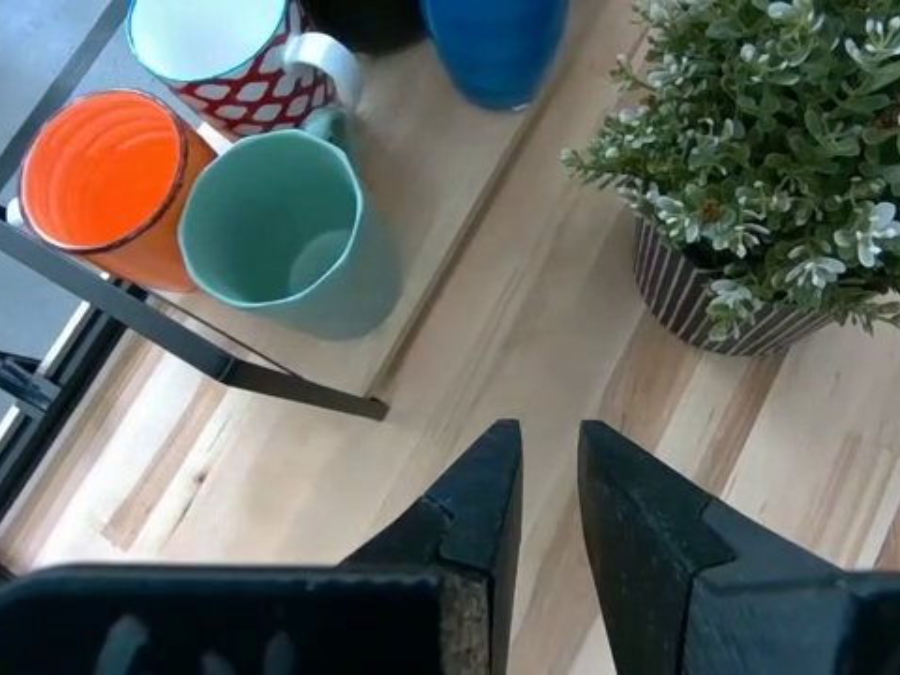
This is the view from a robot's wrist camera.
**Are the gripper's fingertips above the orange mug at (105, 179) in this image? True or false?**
false

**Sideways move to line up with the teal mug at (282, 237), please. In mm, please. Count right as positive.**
-135

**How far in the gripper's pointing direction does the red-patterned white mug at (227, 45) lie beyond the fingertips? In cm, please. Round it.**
23

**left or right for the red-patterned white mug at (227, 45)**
left

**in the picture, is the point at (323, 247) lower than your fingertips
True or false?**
false

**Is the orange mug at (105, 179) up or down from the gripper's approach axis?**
up

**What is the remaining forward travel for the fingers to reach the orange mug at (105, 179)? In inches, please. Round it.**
9

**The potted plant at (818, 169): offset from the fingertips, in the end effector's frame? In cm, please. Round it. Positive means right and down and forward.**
9, -4, 11

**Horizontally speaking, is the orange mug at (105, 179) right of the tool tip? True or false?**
false

